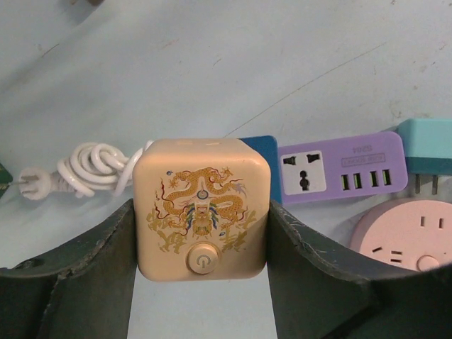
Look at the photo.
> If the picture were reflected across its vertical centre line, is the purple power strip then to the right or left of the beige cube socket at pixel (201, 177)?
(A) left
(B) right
A
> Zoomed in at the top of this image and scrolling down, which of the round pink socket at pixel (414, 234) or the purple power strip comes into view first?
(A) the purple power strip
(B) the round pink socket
A
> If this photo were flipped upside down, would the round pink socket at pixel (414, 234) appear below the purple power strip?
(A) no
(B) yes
A
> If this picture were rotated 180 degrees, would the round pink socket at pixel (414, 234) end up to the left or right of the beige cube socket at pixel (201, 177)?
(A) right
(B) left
B
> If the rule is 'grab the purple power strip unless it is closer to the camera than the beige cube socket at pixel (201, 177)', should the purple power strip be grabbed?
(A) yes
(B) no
A
